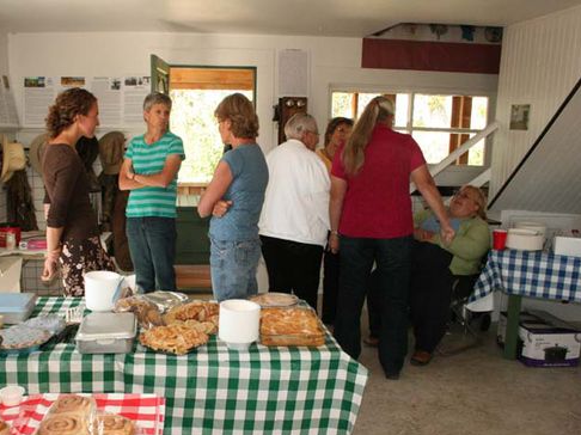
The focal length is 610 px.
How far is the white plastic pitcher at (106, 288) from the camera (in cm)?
212.9
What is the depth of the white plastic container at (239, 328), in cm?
186.0
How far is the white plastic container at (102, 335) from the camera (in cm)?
183.6
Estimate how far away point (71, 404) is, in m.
1.387
